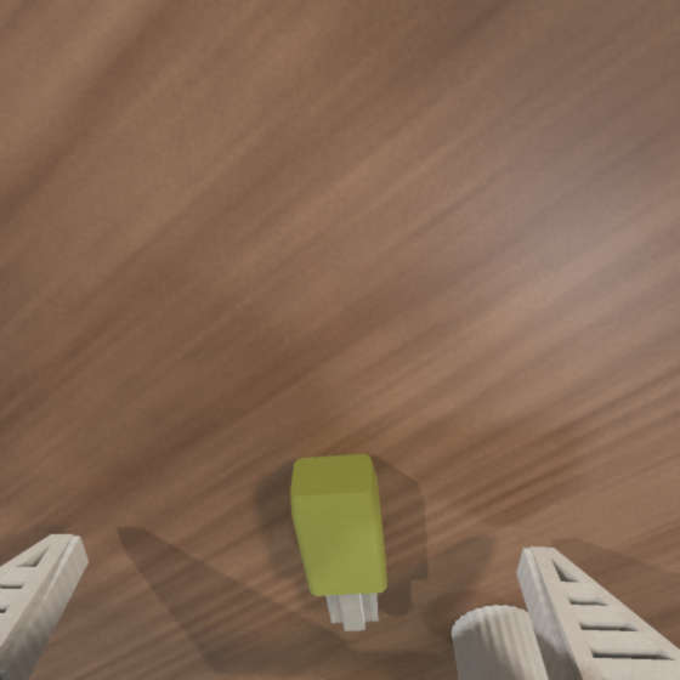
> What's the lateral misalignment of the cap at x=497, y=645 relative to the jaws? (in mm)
It comes to 48 millimeters right.
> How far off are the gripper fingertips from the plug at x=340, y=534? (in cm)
Distance is 1.3 centimeters.
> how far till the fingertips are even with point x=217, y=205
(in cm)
Roughly 0.8 centimeters ahead of the tips.
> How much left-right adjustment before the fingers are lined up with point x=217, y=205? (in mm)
12 millimeters left or so.
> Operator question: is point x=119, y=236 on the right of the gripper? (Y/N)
N
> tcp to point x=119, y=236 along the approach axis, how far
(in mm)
It's 8 millimeters.
